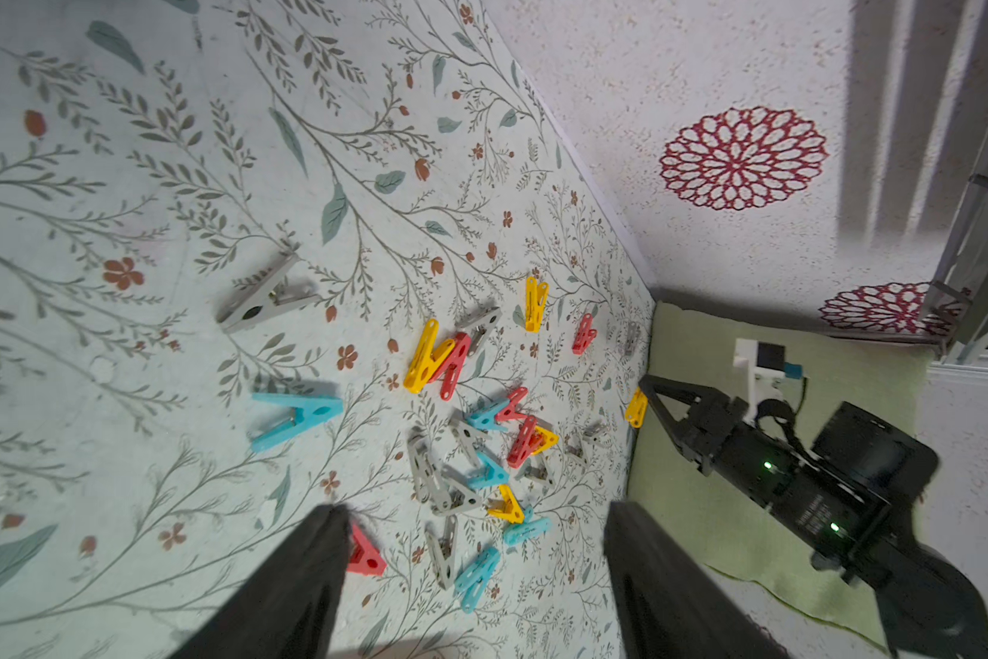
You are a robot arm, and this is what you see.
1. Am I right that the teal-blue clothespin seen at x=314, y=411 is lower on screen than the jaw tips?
No.
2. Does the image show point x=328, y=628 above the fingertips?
No.
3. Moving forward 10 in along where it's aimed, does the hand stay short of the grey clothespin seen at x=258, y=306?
No.
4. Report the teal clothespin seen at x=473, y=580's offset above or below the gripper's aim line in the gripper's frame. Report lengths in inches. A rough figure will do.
Move the gripper 12 in down.
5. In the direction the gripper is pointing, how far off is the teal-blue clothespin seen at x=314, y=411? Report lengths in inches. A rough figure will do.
Approx. 5 in.
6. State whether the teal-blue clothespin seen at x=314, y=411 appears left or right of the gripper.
For the teal-blue clothespin seen at x=314, y=411, it's left.
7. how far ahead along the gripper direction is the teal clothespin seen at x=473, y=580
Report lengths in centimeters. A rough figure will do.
Looks like 16 cm.
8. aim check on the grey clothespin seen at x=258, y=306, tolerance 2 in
No.
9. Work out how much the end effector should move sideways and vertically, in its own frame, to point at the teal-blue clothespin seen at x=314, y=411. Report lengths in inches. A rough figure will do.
It's 4 in left and 3 in down.
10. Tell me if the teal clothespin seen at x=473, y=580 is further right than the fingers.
No.
